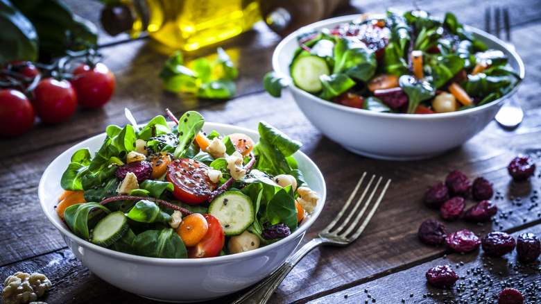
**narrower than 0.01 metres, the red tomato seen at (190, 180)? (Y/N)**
N

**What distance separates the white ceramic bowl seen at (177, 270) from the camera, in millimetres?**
It's about 429 millimetres away.

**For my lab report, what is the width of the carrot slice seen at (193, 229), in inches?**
About 0.7 inches.

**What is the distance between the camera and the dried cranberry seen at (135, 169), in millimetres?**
Around 459 millimetres.

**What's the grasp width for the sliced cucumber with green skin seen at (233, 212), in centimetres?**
Maybe 2.4 centimetres.

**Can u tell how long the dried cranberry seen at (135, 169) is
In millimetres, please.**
Roughly 21 millimetres.

